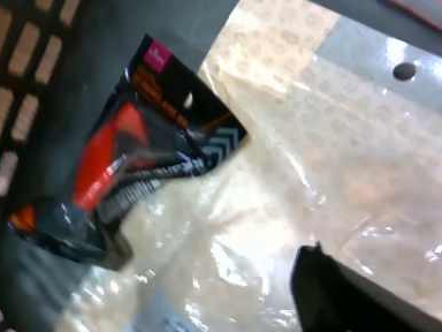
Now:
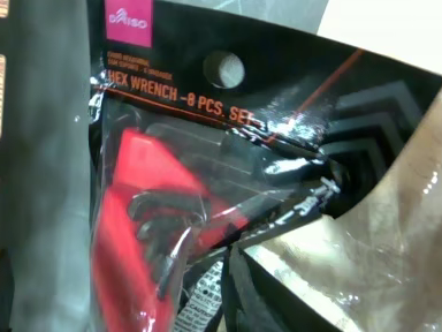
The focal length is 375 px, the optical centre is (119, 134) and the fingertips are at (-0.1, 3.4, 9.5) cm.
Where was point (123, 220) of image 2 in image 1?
[109, 139]
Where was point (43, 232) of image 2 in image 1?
[47, 146]
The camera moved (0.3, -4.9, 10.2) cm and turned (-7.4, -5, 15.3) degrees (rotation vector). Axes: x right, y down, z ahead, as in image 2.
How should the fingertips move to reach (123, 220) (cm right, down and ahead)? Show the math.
In image 1: (109, 139)
Lens distortion: small
With the camera's turn undone = (109, 139) rotated by (7.4, 5, -15.3) degrees = (137, 89)
Disparity in y = 89 - 220 = -131 px
Pixels from centre = 89 - 134 = -45 px
Depth = (focal length * move down - pixels from centre * move ahead) / disparity = (375 * (-4.9) - (-45) * 10.2) / (-131) = (-1837.5 - (-459)) / (-131) = -1378.5 / (-131) = 10.5 cm
Right of the camera = (x - centre x) * depth / focal length = (123 - 119) * 10.5 / 375 = 0.1 cm
Down from the camera = (y - centre y) * depth / focal length = (220 - 134) * 10.5 / 375 = 2.4 cm
Offset = (right, down, depth) - fingertips = (0.1, 2.4, 10.5) - (-0.1, 3.4, 9.5) = (0.2, -1.0, 1.0) cm
If I closed now, would that point be between the fingertips? maybe
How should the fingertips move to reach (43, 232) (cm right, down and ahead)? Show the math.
In image 1: (47, 146)
Lens distortion: small
With the camera's turn undone = (47, 146) rotated by (7.4, 5, -15.3) degrees = (79, 112)
Disparity in y = 112 - 232 = -120 px
Pixels from centre = 112 - 134 = -22 px
Depth = (focal length * move down - pixels from centre * move ahead) / disparity = (375 * (-4.9) - (-22) * 10.2) / (-120) = (-1837.5 - (-224.4)) / (-120) = -1613.1 / (-120) = 13.4 cm
Right of the camera = (x - centre x) * depth / focal length = (43 - 119) * 13.4 / 375 = -2.7 cm
Down from the camera = (y - centre y) * depth / focal length = (232 - 134) * 13.4 / 375 = 3.5 cm
Offset = (right, down, depth) - fingertips = (-2.7, 3.5, 13.4) - (-0.1, 3.4, 9.5) = (-2.6, 0.1, 3.9) cm
If I closed now, would that point be between the fingertips? no
